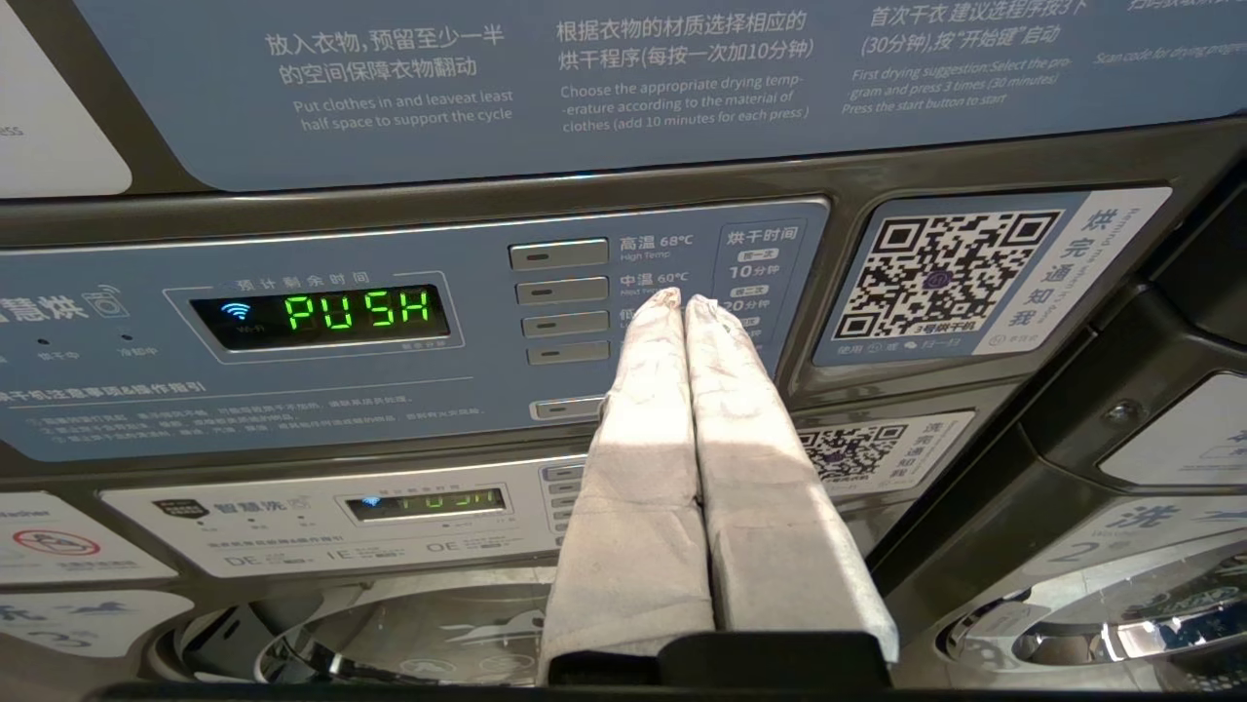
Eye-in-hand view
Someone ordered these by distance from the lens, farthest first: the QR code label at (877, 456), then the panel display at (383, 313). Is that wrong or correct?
Correct.
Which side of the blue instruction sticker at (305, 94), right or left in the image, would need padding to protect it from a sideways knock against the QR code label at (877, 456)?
Right.
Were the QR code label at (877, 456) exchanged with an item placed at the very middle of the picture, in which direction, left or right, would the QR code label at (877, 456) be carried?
Left.
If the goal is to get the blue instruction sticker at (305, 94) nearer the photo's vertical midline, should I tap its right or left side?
Left.
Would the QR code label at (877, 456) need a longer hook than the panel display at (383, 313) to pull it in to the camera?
Yes.
